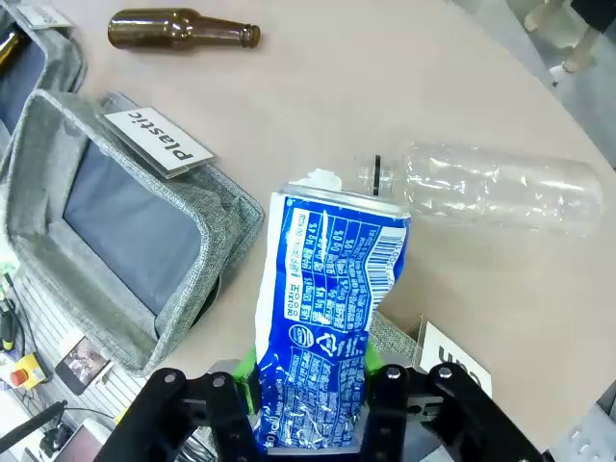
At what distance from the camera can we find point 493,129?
308 millimetres

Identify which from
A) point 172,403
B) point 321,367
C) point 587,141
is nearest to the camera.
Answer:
point 172,403

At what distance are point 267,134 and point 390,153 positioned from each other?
0.421 feet

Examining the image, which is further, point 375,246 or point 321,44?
point 321,44

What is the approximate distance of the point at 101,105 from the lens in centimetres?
38.1

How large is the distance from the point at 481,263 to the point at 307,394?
0.28 m

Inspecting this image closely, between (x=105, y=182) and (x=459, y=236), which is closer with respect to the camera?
(x=459, y=236)

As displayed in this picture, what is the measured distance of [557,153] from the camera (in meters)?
0.30

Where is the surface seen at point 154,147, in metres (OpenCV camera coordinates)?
(-0.144, -0.084, 0.296)

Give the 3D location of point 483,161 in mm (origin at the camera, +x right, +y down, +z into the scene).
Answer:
(178, -77, 315)

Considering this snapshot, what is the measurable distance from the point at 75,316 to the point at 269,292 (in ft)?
1.17

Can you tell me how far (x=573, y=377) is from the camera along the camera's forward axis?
1.064 ft

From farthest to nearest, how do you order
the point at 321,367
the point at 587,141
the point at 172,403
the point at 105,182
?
the point at 105,182, the point at 587,141, the point at 321,367, the point at 172,403

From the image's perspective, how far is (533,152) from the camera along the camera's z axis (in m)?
0.30

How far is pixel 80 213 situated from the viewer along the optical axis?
0.40m

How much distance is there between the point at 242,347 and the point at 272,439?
28.1 cm

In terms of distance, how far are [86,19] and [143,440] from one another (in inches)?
22.09

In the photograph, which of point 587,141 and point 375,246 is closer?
point 375,246

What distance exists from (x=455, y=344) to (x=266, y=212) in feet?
0.83

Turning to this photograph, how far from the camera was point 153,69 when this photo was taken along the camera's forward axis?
362 millimetres

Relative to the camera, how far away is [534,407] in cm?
33.9

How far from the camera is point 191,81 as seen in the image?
356 mm

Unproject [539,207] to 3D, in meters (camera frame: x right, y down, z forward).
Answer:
(0.244, -0.032, 0.309)
